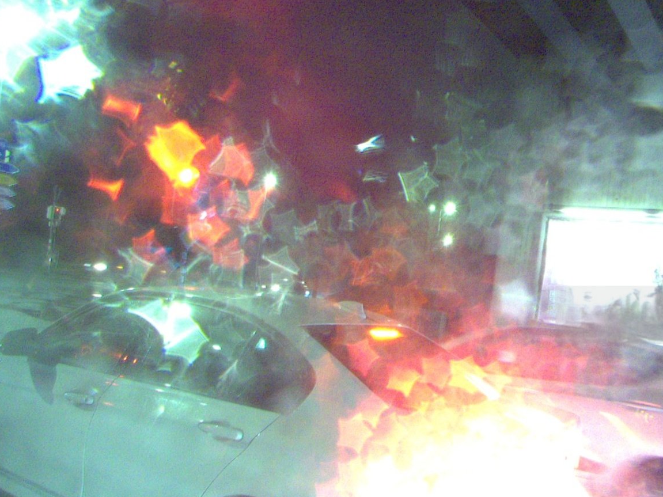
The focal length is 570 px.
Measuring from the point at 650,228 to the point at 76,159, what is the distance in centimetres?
5789

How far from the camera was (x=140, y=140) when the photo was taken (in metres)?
72.0

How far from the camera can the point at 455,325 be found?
13.4 metres

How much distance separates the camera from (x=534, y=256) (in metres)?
10.8

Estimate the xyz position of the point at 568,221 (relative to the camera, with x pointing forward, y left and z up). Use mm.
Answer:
(10371, -4434, 489)

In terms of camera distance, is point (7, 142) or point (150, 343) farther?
point (7, 142)

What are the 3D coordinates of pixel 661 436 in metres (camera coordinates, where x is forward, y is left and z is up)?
(4.07, -2.52, -1.37)

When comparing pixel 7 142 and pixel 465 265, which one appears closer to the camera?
pixel 465 265

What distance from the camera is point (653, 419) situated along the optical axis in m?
4.13

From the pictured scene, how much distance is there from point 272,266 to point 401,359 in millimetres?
67699

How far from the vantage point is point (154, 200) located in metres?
58.9

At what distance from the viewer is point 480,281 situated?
15.2 m

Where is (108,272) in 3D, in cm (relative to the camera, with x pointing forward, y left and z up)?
(3254, 1229, -136)

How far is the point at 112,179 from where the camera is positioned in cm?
4274

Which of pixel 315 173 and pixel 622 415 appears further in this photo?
pixel 315 173

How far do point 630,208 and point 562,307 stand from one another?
6.76 ft

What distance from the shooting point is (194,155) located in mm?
63855

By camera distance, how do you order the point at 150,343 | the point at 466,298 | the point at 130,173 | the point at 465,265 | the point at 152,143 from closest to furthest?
the point at 150,343, the point at 466,298, the point at 465,265, the point at 130,173, the point at 152,143

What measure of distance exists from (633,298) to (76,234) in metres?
53.4

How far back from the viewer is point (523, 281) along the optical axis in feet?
35.6

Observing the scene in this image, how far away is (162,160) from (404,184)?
3319 cm

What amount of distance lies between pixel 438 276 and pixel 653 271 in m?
7.19

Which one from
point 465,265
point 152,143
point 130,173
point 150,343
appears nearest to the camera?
point 150,343
